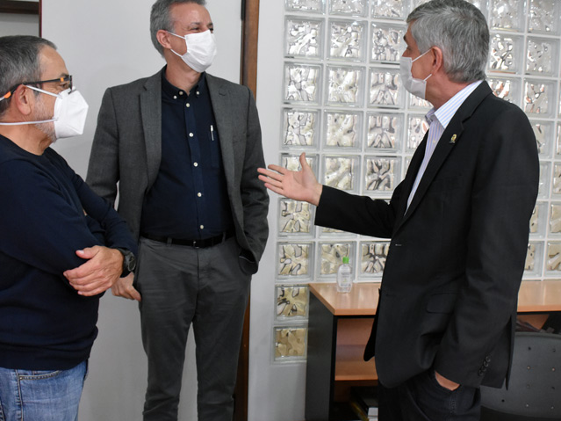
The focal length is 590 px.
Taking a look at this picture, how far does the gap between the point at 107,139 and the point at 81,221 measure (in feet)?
2.85

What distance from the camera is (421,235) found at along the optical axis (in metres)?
1.57

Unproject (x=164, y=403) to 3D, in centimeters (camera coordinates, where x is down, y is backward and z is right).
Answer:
(77, -233, -46)

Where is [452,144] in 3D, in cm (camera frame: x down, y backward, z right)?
(-17, -152, 45)

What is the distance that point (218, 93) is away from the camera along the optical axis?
2.36 meters

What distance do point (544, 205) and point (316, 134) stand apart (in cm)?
133

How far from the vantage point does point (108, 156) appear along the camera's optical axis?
2312 millimetres

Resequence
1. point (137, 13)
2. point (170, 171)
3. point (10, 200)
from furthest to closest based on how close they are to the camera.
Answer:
point (137, 13)
point (170, 171)
point (10, 200)

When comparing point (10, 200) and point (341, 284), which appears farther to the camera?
point (341, 284)

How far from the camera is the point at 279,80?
2.84m

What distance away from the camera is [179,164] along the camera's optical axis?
2280 mm

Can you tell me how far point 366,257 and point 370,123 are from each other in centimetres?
68

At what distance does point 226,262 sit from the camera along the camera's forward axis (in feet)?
7.68

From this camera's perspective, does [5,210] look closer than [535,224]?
Yes

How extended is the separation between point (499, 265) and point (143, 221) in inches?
55.3

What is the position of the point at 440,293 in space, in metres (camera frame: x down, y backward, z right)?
(0.22, -1.52, 0.42)

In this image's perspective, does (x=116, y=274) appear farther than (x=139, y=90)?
No

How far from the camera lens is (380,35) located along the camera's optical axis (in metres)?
2.92

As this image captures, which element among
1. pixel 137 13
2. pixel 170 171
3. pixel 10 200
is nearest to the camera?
pixel 10 200

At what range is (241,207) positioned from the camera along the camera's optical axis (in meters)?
2.36

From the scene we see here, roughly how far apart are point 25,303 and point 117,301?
139 cm

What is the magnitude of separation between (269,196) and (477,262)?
142cm

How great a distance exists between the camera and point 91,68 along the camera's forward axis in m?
2.71
